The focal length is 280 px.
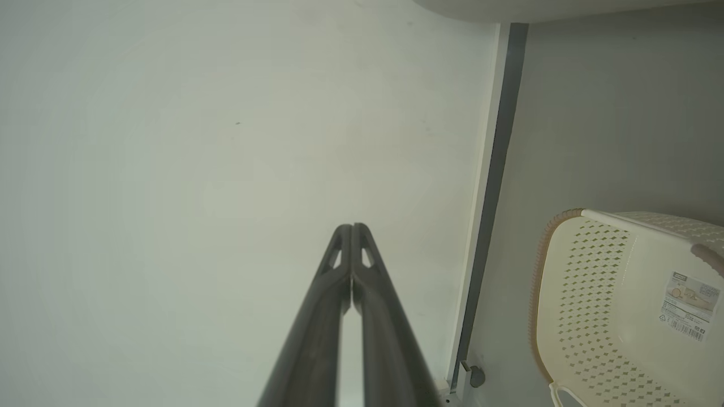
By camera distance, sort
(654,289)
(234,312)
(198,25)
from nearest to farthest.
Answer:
(654,289) < (198,25) < (234,312)

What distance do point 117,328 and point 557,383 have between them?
935 mm

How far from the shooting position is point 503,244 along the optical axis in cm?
74.0

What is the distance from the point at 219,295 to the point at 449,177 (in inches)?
24.84

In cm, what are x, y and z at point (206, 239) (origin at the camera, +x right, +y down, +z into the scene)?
(-34.3, 8.5, 61.2)

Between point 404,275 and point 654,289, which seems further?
point 404,275

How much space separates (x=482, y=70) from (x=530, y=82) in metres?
0.115

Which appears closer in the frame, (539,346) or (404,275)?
(539,346)

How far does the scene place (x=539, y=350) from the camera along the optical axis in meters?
0.446

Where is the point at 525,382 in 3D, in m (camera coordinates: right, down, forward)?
(0.425, 0.472, 0.703)

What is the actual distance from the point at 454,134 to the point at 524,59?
0.204 m

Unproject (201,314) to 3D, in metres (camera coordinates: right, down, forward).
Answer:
(-0.405, 0.285, 0.694)

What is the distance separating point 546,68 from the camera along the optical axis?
0.546 metres

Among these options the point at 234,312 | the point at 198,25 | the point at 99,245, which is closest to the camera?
the point at 198,25

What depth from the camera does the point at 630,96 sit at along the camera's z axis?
1.319 ft

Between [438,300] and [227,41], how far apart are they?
0.815 meters

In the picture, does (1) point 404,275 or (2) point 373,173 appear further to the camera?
(1) point 404,275

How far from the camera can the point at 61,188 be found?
503mm

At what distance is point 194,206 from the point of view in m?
0.575

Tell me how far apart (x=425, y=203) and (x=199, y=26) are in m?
0.561

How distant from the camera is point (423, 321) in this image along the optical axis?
2.808 feet

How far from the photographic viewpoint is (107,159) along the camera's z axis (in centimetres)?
50.0

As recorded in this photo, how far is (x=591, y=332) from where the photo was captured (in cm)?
44.2
